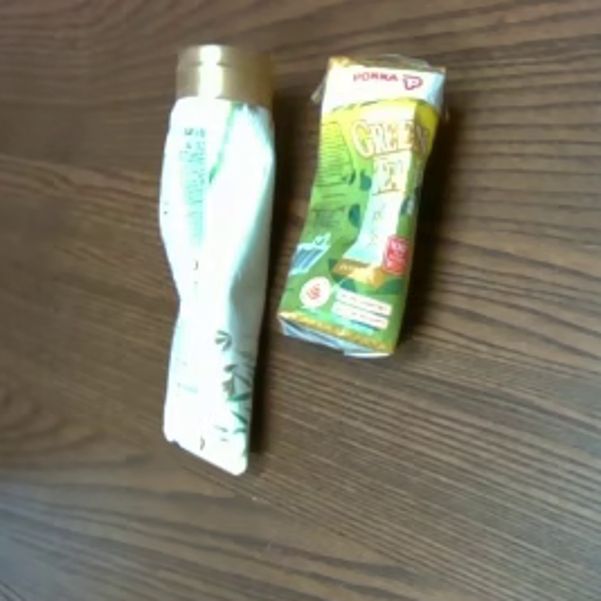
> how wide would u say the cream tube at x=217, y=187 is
5.2 centimeters
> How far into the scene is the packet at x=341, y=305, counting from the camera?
32.4 centimeters
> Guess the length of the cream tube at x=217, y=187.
20.8 centimeters
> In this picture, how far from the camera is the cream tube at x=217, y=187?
36.6 centimeters
